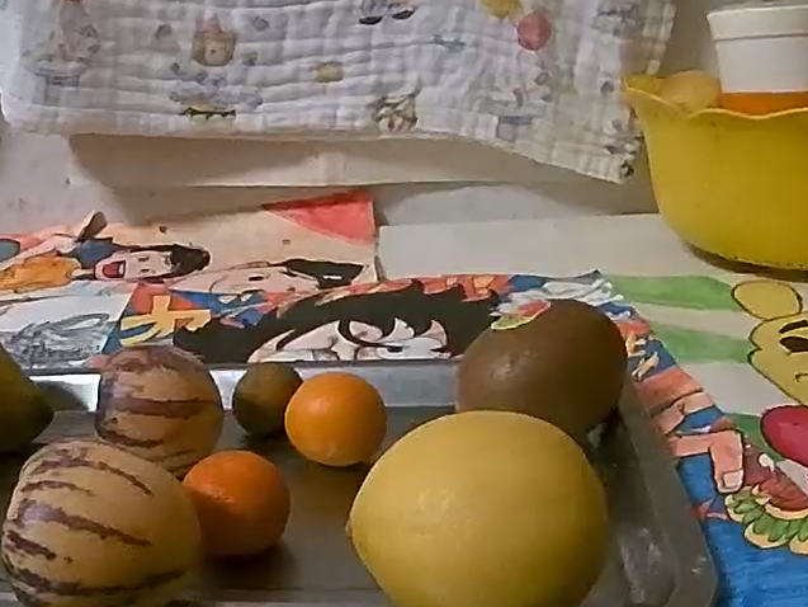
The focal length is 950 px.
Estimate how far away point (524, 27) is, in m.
0.575
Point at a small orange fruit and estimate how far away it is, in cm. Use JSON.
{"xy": [237, 493], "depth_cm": 27.4}
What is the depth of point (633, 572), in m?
0.245
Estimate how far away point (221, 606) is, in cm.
26.1
